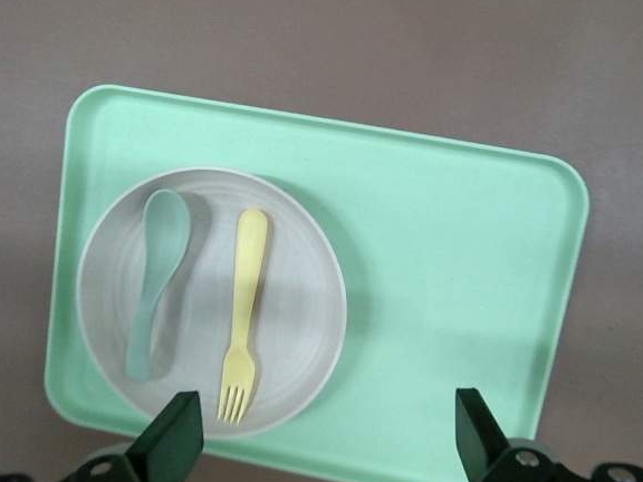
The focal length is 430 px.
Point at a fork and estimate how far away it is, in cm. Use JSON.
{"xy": [246, 307], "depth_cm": 32.0}
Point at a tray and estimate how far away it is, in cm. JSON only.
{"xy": [467, 282], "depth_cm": 31.5}
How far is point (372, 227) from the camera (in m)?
0.317
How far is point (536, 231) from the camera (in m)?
0.306
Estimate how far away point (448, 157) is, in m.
0.307
